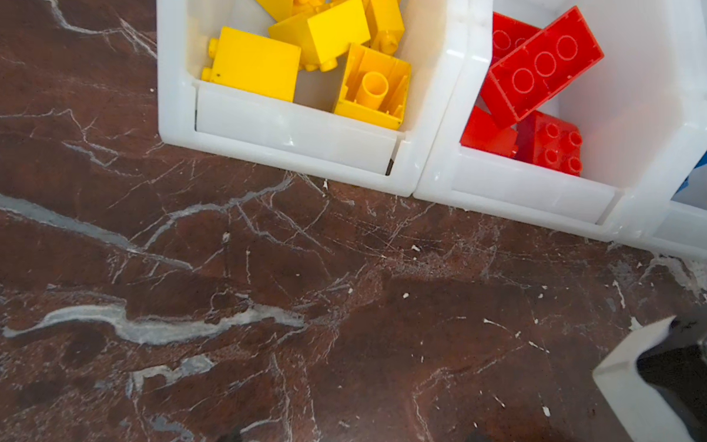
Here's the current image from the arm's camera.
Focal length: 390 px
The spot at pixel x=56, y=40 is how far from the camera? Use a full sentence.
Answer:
Relative to the camera, the spot at pixel x=56, y=40 sits at a depth of 203mm.
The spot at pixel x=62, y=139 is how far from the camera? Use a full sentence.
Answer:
Relative to the camera, the spot at pixel x=62, y=139 sits at a depth of 191mm.
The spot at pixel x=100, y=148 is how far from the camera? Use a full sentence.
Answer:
Relative to the camera, the spot at pixel x=100, y=148 sits at a depth of 194mm.
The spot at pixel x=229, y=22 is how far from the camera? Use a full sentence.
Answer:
Relative to the camera, the spot at pixel x=229, y=22 sits at a depth of 229mm.
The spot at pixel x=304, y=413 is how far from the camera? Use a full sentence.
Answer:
Relative to the camera, the spot at pixel x=304, y=413 sits at a depth of 184mm.
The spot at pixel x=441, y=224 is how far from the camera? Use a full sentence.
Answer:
Relative to the camera, the spot at pixel x=441, y=224 sits at a depth of 230mm.
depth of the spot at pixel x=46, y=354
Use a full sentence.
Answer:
The distance between the camera and the spot at pixel x=46, y=354 comes out to 166mm.
